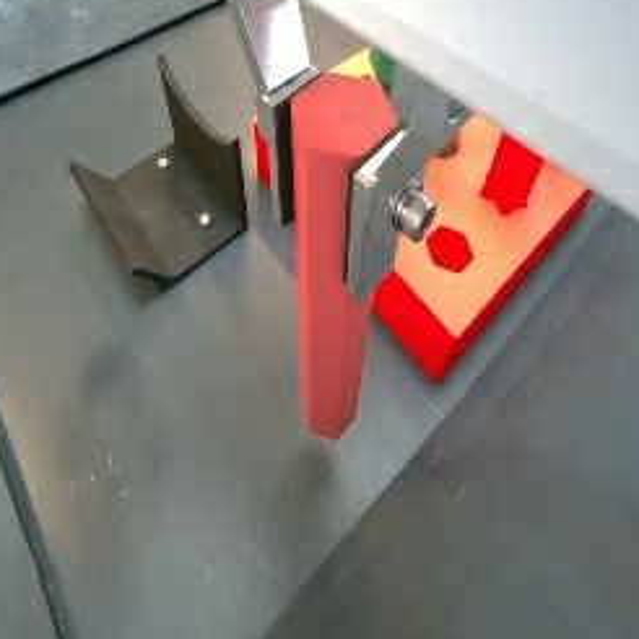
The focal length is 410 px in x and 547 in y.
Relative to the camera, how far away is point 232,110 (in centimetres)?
44.7

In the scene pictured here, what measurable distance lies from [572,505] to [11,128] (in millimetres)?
550

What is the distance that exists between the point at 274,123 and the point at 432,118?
0.056 meters

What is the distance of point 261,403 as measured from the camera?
297 mm

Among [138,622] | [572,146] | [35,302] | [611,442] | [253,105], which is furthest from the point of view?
[253,105]

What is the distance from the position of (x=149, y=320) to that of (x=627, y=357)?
32.9 centimetres

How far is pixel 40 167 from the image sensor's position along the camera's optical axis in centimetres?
39.8

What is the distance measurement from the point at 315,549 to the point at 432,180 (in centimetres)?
23.0

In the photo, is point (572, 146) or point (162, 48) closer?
point (572, 146)

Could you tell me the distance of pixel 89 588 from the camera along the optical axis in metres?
0.242

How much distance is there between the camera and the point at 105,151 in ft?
1.349

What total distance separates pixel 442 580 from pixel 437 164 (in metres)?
0.246

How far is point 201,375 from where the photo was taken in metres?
0.306

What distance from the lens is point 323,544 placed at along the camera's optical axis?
0.258 m

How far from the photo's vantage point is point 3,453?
275mm

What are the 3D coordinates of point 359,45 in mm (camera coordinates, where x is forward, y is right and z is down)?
(516, 52, -264)

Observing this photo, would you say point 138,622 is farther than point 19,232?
No

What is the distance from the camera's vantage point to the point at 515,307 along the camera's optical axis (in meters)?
0.341

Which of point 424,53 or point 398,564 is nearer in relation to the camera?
point 424,53

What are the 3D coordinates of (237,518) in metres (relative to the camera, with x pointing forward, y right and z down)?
(0.263, -0.053, 0.097)

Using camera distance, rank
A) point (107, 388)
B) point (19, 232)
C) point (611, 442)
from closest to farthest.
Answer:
1. point (611, 442)
2. point (107, 388)
3. point (19, 232)

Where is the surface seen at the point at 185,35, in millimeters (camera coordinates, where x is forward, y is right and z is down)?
(511, -172, -275)

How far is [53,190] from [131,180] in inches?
3.06
